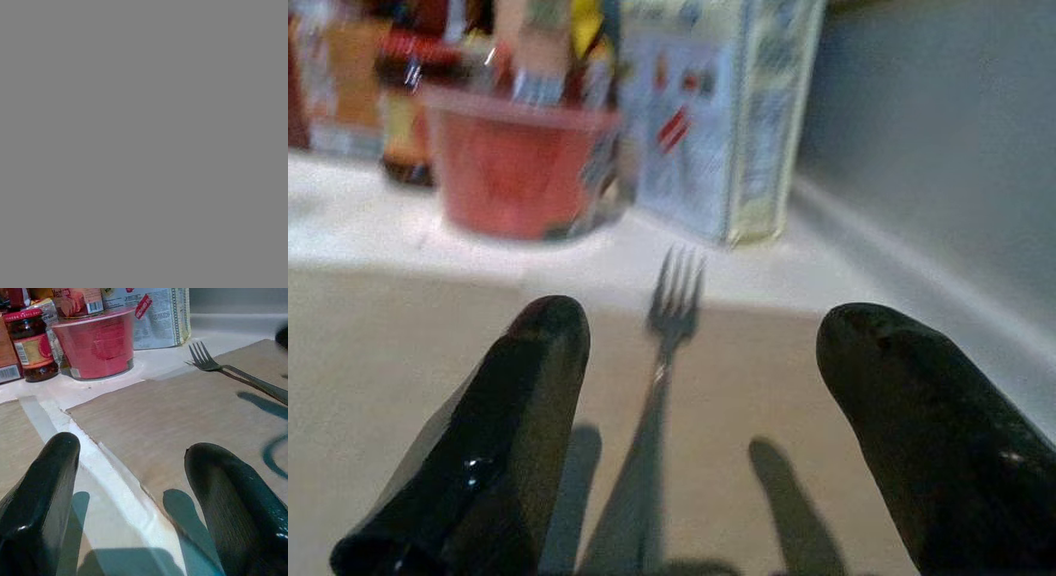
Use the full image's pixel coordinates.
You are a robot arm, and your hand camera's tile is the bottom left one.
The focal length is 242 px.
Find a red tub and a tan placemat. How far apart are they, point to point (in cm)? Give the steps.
Red tub: pixel (95, 342), depth ≈ 33.3 cm
Tan placemat: pixel (187, 414), depth ≈ 22.5 cm
Gap in the image plane ≈ 14.3 cm
Depth gap = 33.3 − 22.5 = 10.8 cm
Total distance = √(gap in the image plane² + depth gap²) = √(14.3² + 10.8²) = 17.9 cm
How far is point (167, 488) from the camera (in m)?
0.151
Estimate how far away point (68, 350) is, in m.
0.351
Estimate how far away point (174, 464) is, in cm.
16.9
